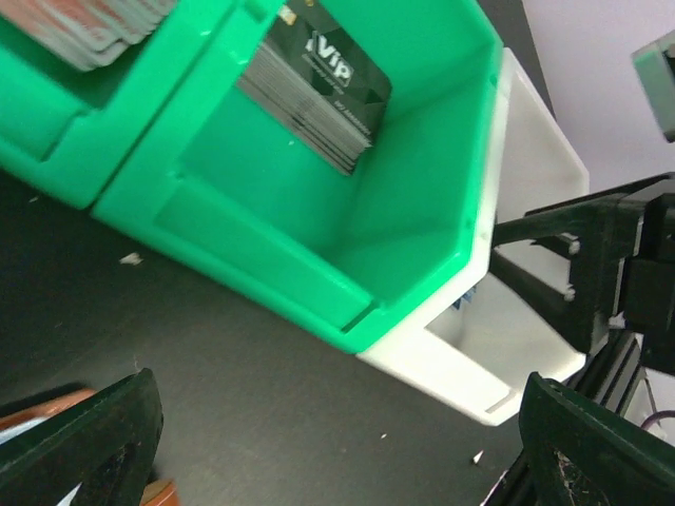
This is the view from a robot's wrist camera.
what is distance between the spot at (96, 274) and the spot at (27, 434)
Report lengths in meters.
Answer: They're about 0.096 meters apart.
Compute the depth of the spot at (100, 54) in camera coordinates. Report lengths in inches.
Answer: Maybe 5.9 inches.
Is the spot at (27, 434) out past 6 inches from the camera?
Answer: no
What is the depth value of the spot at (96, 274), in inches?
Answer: 5.9 inches, roughly.
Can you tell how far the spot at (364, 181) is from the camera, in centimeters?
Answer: 23.9 centimeters or so.
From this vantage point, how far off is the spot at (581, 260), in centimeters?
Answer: It's about 16.6 centimeters away.
